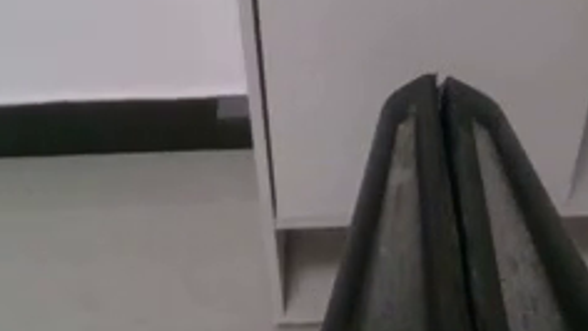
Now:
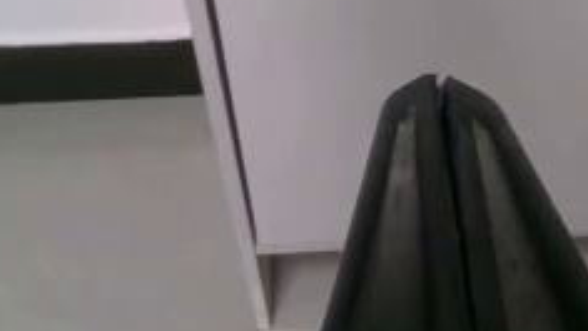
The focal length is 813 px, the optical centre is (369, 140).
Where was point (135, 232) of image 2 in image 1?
[173, 249]
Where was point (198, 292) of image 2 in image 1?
[225, 294]
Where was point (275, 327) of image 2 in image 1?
[288, 313]
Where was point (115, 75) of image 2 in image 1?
[158, 127]
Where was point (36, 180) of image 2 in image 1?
[89, 210]
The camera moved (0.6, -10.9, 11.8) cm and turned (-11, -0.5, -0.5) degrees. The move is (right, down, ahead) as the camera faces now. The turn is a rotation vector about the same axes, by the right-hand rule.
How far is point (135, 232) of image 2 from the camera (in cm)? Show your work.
In image 1: (173, 249)
Lens distortion: small
Corrected for the turn = (173, 249) rotated by (11, 0.5, 0.5) degrees = (182, 90)
Parallax in y = 90 - 232 = -142 px
Pixels from centre = 90 - 140 = -50 px
Depth = (focal length * move down - pixels from centre * move ahead) / parallax = (813 * (-10.9) - (-50) * 11.8) / (-142) = (-8861.7 - (-590)) / (-142) = -8271.7 / (-142) = 58.3 cm
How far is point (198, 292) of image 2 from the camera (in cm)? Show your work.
In image 1: (225, 294)
Lens distortion: small
Corrected for the turn = (225, 294) rotated by (11, 0.5, 0.5) degrees = (234, 135)
Parallax in y = 135 - 292 = -157 px
Pixels from centre = 135 - 140 = -5 px
Depth = (focal length * move down - pixels from centre * move ahead) / parallax = (813 * (-10.9) - (-5) * 11.8) / (-157) = (-8861.7 - (-59)) / (-157) = -8802.7 / (-157) = 56.1 cm
